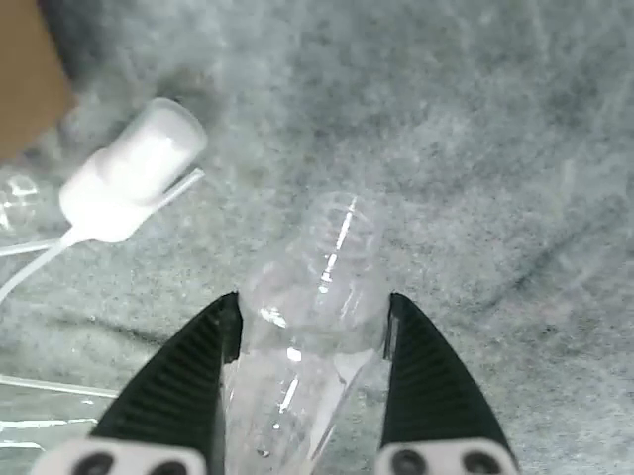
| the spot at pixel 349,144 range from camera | 5.4 in |
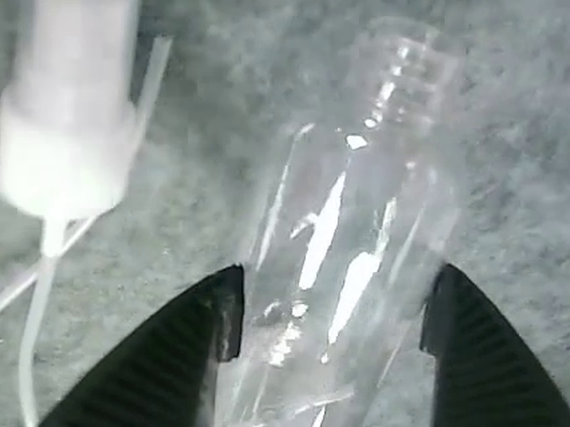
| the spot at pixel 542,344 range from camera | 7.8 in |
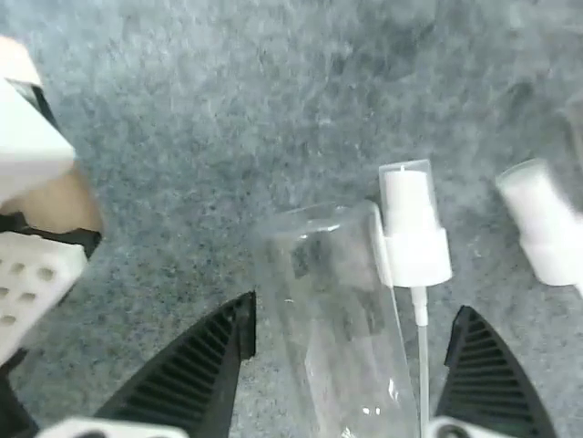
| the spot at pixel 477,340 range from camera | 3.8 in |
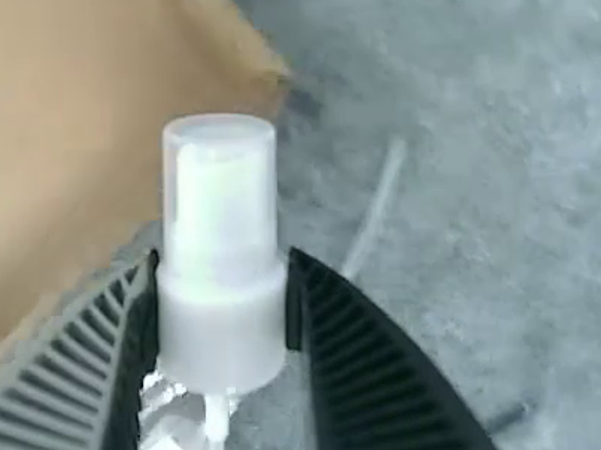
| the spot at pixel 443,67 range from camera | 7.4 in |
